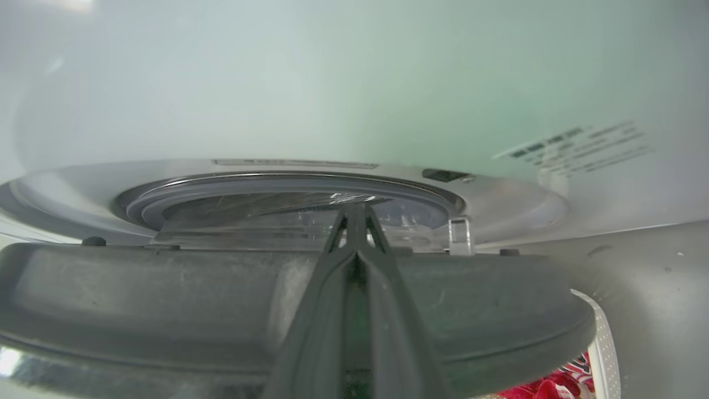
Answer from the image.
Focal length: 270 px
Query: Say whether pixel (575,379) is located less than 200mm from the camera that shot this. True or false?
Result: false
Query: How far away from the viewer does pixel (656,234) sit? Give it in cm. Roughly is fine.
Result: 40cm
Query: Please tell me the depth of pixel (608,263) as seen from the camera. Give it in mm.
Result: 441mm
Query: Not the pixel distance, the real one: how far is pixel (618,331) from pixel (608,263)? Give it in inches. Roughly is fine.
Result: 4in
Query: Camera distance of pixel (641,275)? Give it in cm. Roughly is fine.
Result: 41cm
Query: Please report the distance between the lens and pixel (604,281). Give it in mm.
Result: 443mm
